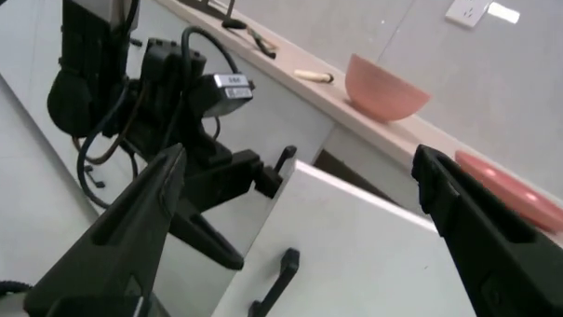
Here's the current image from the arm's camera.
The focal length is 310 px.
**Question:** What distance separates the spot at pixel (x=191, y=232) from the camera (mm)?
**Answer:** Approximately 229 mm

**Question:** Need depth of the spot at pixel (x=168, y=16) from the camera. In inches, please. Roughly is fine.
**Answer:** Approximately 27 in

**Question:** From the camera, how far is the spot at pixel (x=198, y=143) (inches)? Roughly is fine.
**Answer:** Approximately 11 in

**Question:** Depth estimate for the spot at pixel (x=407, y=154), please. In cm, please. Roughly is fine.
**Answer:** Approximately 38 cm

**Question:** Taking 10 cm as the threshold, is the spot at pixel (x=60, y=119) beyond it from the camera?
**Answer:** Yes

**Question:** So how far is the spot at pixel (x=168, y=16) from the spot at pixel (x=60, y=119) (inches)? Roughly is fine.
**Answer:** Approximately 18 in

